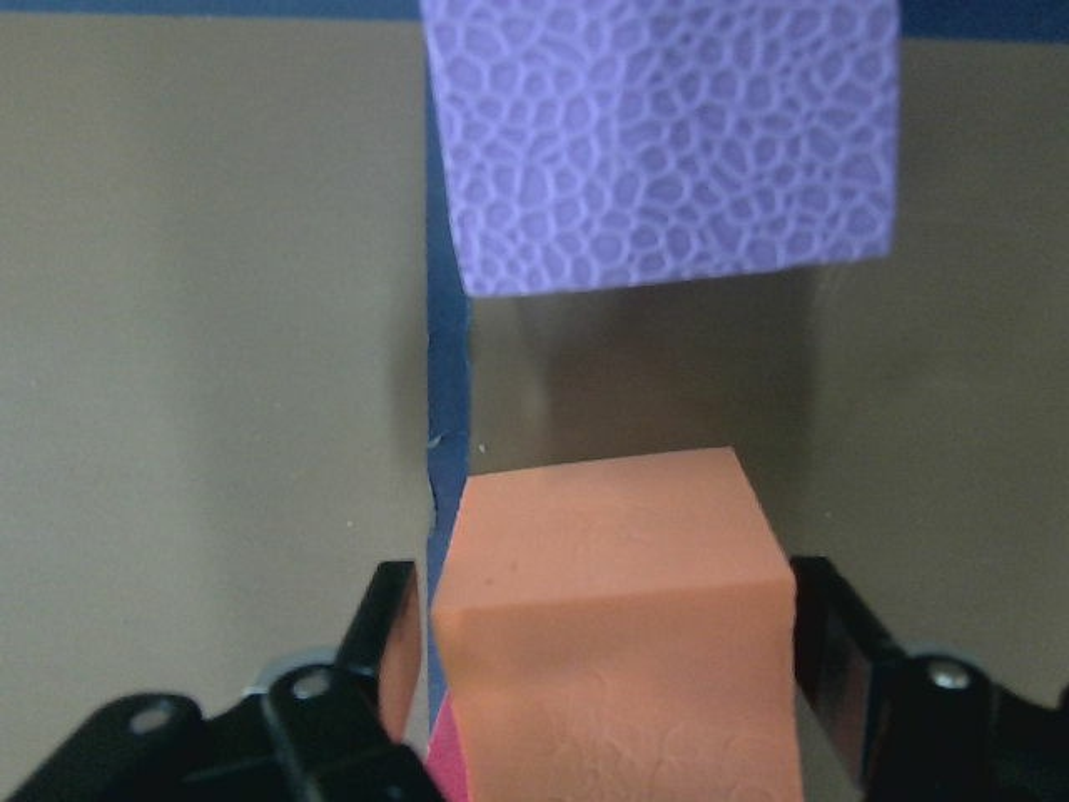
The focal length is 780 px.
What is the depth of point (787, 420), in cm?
17.6
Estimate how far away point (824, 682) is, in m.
0.136
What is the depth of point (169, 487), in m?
0.190
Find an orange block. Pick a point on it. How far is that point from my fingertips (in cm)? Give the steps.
Where the fingertips would meet: at (604, 588), depth ≈ 15.9 cm
Orange block: at (613, 614), depth ≈ 12.5 cm
Ahead = object depth − fingertip depth = 12.5 − 15.9 = -3.4 cm
Right of the fingertips ≈ -0.1 cm
Down from the fingertips ≈ -0.4 cm
Straight-line distance = √(ahead² + right² + down²) = √((-3.4)² + (-0.1)² + (-0.4)²) = 3.4 cm
